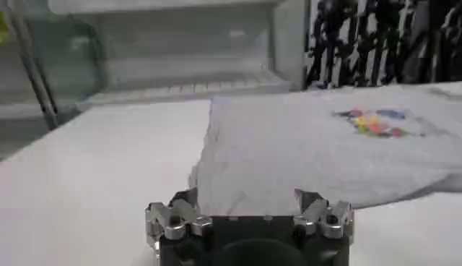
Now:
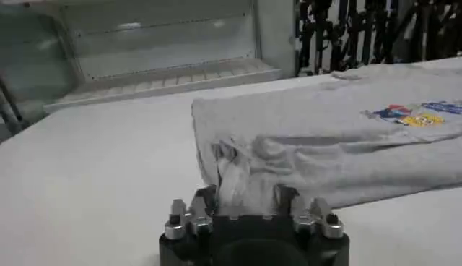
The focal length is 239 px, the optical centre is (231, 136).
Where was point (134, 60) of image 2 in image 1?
[157, 65]
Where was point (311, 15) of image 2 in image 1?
[323, 33]
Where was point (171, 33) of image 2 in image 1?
[192, 43]
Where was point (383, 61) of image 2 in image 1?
[393, 80]
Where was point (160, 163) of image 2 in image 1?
[175, 156]
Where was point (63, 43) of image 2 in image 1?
[96, 46]
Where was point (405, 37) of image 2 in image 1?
[417, 57]
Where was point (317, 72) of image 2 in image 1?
[326, 86]
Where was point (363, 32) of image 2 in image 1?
[374, 51]
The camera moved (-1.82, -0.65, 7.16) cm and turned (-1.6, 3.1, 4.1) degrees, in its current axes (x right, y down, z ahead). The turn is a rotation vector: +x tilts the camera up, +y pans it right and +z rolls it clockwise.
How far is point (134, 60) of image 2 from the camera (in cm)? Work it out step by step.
Match in image 1: (157, 65)
Lens distortion: small
Corrected for the turn = (157, 65) rotated by (1.6, -3.1, -4.1) degrees = (137, 62)
Shift in x = 137 - 134 = 3 px, too small to triangulate
Depth by eye ~ 118.4 cm
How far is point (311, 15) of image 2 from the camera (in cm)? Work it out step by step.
Match in image 1: (323, 33)
Lens distortion: small
Corrected for the turn = (323, 33) rotated by (1.6, -3.1, -4.1) degrees = (302, 21)
Shift in x = 302 - 311 = -9 px, too small to triangulate
Depth by eye ~ 106.9 cm
